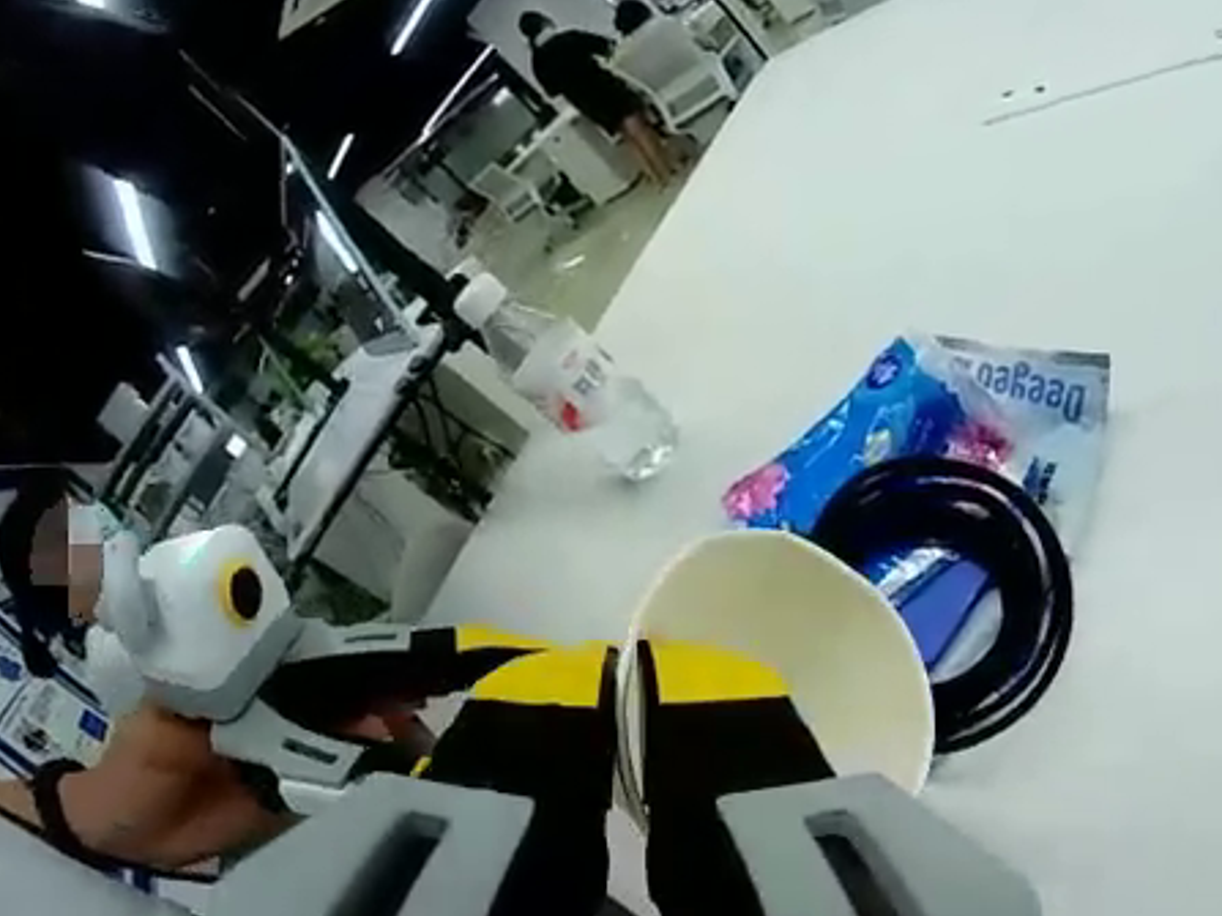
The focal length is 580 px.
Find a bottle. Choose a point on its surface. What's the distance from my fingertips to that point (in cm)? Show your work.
Where the fingertips would meet: at (658, 618), depth ~ 12.8 cm
Bottle: at (550, 359), depth ~ 35.2 cm
Forward = object depth - fingertip depth = 35.2 - 12.8 = 22.4 cm
Right of the fingertips ~ -4.8 cm
Down from the fingertips ~ -7.0 cm
Straight-line distance = sqrt(forward**2 + right**2 + down**2) = sqrt(22.4**2 + (-4.8)**2 + (-7.0)**2) = 24.0 cm
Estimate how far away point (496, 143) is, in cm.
517.3
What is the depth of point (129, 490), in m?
3.284
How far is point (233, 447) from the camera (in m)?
3.914
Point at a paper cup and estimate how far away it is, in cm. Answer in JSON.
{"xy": [769, 597], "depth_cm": 12.0}
